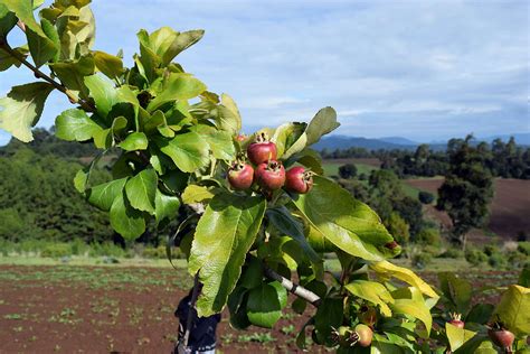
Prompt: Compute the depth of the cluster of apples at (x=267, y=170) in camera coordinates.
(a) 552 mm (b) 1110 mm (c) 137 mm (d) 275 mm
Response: (a) 552 mm

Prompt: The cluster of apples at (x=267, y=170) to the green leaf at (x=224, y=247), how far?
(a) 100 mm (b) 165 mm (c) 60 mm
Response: (c) 60 mm

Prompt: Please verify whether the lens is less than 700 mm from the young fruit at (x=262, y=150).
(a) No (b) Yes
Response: (b) Yes

